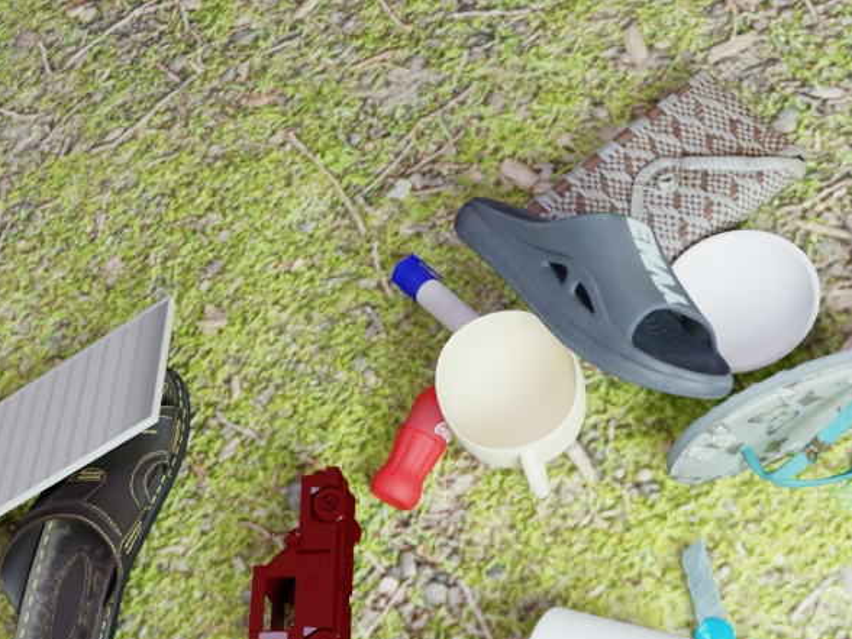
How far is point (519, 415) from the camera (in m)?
0.85
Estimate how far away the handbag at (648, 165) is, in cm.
97.9
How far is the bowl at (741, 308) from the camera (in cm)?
91.7
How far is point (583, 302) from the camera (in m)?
0.83
